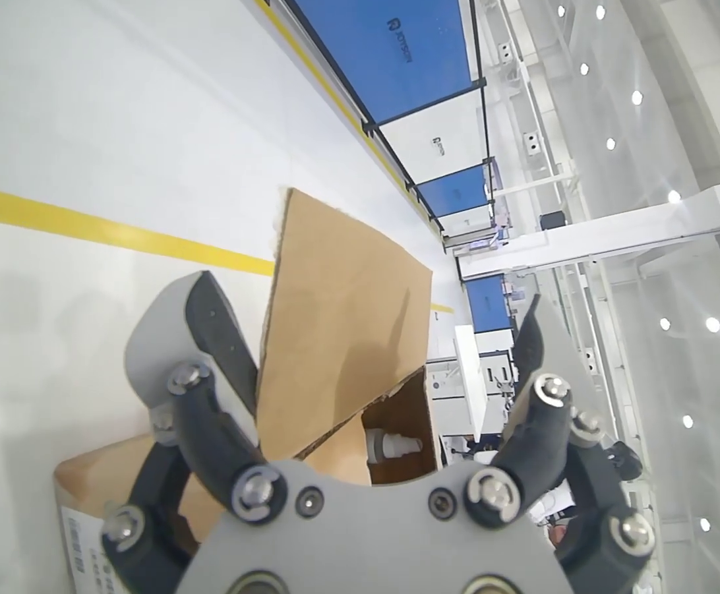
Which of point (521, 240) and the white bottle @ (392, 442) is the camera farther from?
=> Point (521, 240).
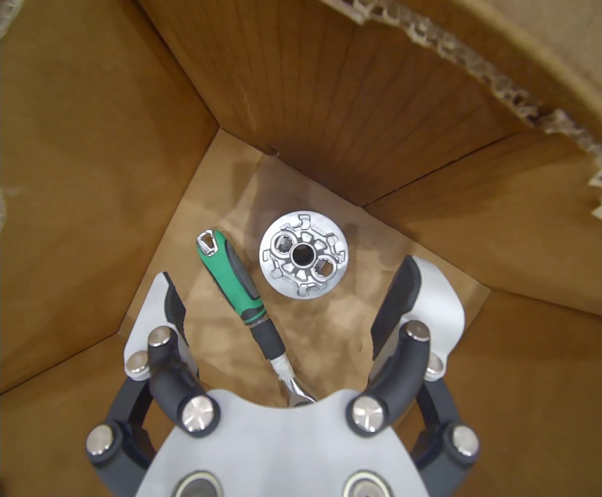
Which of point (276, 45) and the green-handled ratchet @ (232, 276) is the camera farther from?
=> The green-handled ratchet @ (232, 276).
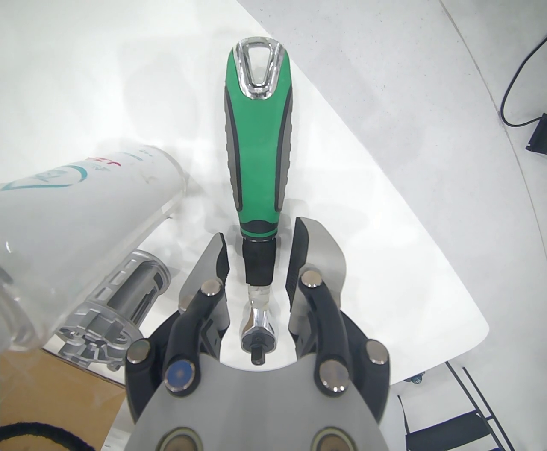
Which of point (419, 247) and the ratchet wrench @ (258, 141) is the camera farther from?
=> Point (419, 247).
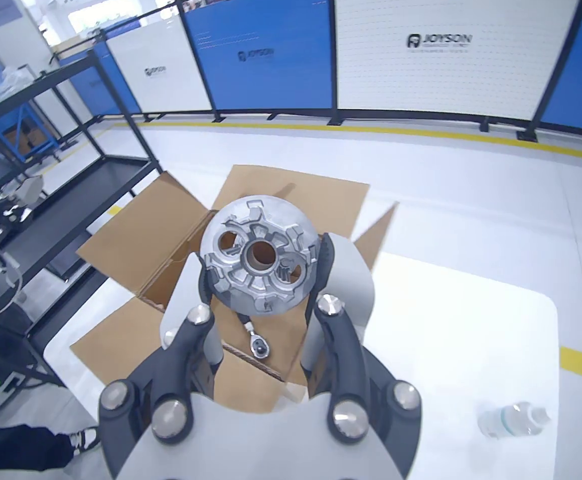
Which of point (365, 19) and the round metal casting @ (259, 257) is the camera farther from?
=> Point (365, 19).
